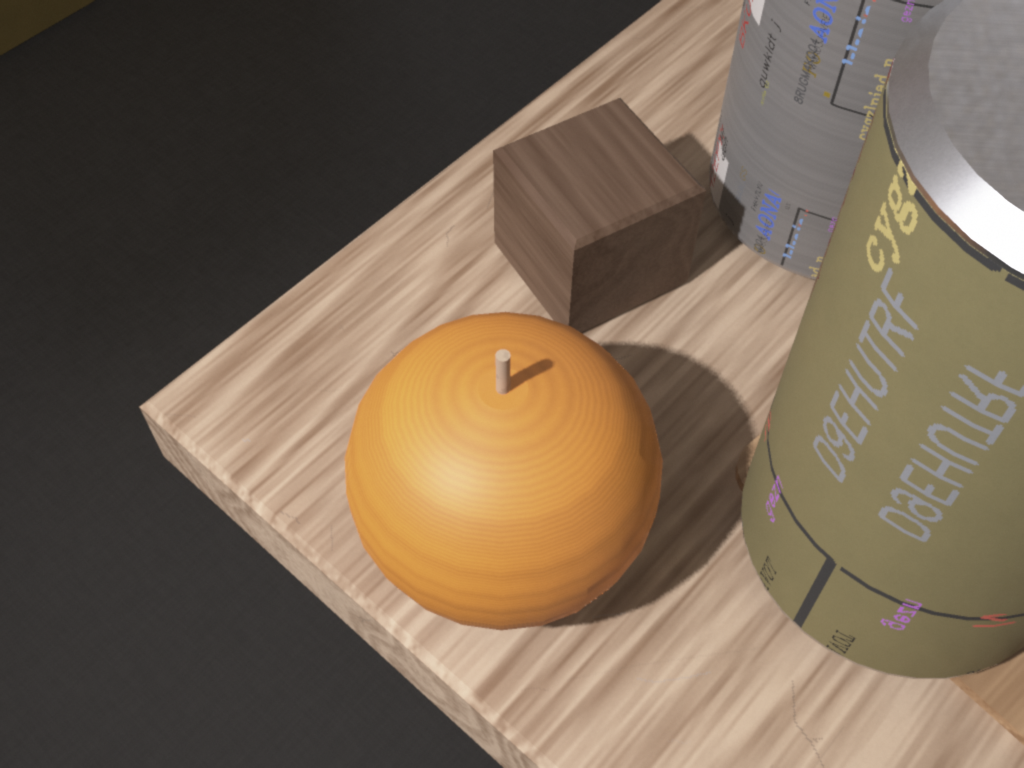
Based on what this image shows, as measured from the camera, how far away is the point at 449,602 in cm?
20.7

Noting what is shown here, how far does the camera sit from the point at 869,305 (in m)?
0.162

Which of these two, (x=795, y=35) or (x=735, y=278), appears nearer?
(x=795, y=35)

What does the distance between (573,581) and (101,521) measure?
39.96 inches

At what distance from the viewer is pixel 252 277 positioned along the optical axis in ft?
4.258

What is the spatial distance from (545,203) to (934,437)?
11.6 centimetres

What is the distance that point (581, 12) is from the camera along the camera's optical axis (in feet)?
5.113

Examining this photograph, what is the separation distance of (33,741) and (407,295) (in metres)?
0.887

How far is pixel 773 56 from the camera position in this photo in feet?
0.805

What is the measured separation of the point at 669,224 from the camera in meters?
0.262

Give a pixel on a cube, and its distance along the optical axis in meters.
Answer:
[595,214], 0.253 meters

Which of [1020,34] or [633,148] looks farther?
[633,148]

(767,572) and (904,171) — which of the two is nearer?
(904,171)

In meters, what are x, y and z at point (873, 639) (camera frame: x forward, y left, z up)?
(0.214, -0.068, -0.048)

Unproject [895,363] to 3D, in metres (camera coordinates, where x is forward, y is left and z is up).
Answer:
(0.161, -0.054, 0.003)

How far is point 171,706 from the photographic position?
102.2 cm

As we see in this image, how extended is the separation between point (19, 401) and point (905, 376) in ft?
3.906

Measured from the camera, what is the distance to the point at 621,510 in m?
0.204
